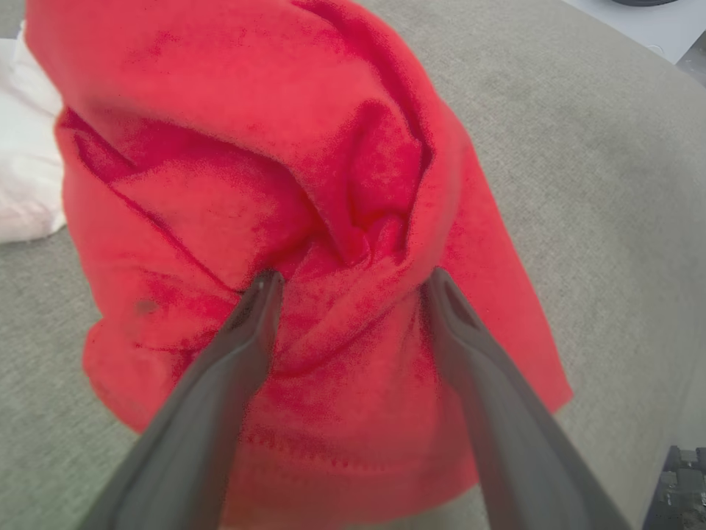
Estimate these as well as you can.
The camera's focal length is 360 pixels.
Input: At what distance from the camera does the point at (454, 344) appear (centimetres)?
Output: 8.0 centimetres
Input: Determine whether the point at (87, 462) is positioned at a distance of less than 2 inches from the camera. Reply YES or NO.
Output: NO
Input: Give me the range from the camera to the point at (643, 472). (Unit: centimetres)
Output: 12.5 centimetres
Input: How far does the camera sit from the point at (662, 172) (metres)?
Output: 0.229 metres
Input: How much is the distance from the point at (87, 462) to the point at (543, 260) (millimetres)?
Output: 186 millimetres
